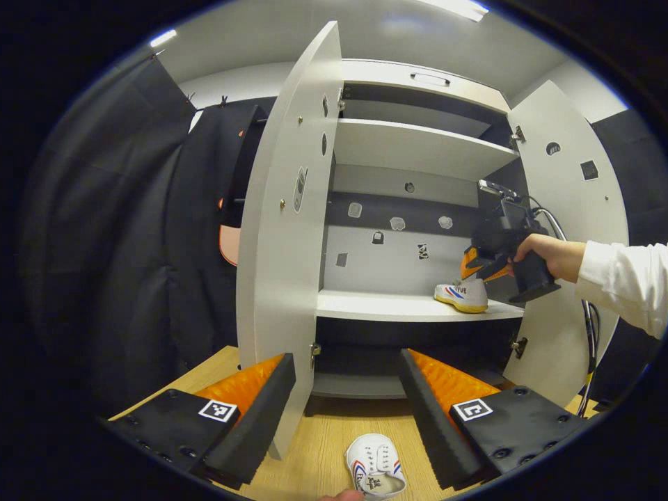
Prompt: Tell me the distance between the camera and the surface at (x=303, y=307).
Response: About 25.7 centimetres.

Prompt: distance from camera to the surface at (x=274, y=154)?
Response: About 13.6 centimetres.

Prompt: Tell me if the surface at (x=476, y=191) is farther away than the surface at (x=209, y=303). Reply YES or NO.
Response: NO.

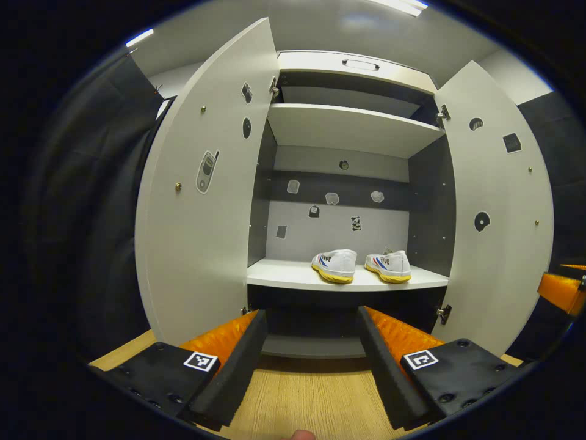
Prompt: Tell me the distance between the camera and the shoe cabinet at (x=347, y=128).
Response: About 49.4 centimetres.

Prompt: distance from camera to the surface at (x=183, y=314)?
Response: About 16.1 centimetres.

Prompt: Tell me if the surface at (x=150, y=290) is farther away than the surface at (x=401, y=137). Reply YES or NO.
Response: NO.

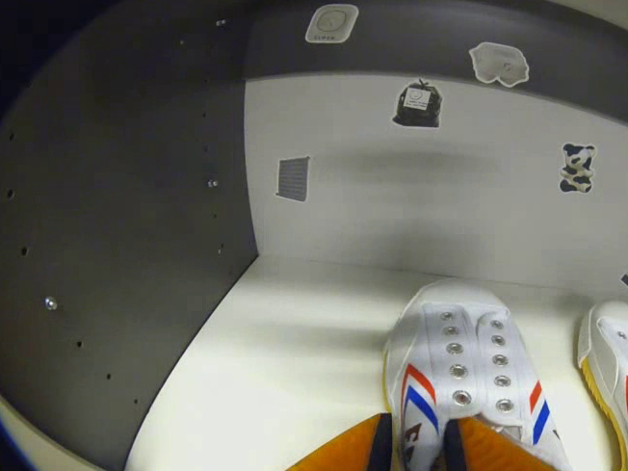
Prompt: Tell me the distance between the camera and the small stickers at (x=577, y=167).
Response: About 18.1 centimetres.

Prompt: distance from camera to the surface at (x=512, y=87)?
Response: About 16.9 centimetres.

